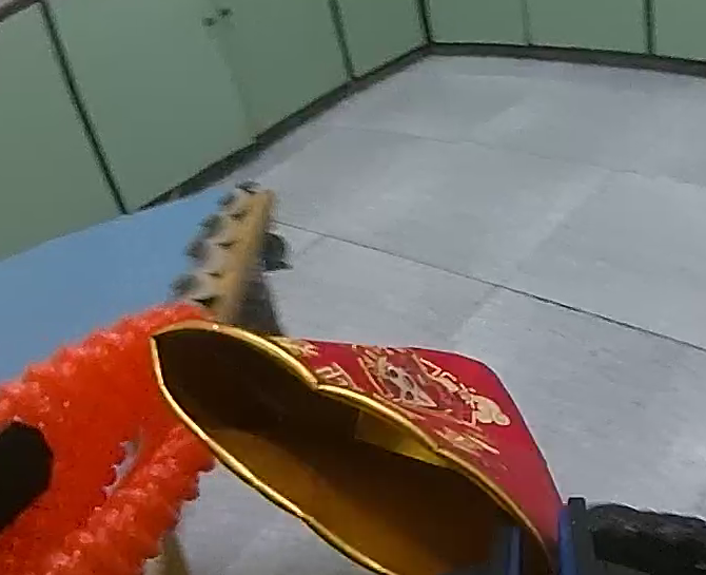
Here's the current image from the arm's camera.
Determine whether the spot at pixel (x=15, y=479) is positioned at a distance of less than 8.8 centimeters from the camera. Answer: No.
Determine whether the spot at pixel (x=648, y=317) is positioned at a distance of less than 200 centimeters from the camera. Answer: Yes.
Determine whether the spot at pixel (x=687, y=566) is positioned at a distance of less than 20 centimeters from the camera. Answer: No.
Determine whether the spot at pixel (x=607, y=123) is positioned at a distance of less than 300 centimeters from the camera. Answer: Yes.
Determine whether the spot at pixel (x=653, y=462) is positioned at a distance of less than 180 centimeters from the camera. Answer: Yes.
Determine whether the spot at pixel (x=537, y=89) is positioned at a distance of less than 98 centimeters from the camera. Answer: No.
